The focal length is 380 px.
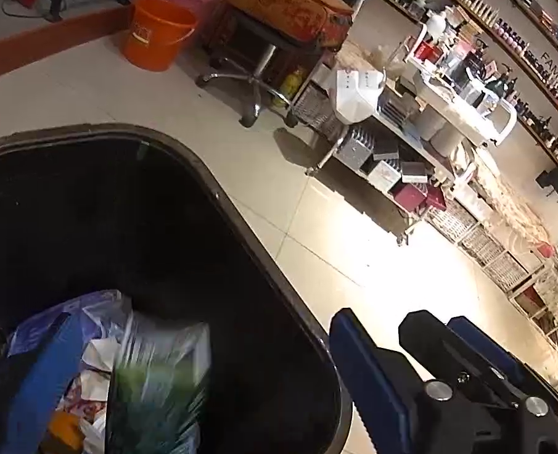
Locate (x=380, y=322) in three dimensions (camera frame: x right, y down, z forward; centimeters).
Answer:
(35.3, 31.9, 123.1)

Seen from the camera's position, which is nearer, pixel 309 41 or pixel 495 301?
pixel 309 41

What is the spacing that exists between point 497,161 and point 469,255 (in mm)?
543

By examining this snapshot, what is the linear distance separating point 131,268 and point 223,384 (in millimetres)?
155

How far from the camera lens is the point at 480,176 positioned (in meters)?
1.657

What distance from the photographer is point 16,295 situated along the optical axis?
0.313m

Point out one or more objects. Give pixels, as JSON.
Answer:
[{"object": "green carton", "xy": [158, 424]}]

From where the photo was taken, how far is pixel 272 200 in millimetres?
1311

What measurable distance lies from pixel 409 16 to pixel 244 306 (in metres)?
1.838

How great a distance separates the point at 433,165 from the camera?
4.706ft

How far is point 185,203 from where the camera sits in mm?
300

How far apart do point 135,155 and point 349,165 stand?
1.252m

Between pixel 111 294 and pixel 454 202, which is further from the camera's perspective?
pixel 454 202

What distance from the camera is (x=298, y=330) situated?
257 millimetres

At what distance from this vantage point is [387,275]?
1.411 meters

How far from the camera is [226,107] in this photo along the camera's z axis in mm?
1544

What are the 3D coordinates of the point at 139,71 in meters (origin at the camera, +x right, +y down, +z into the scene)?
(-0.552, -0.643, 1.384)
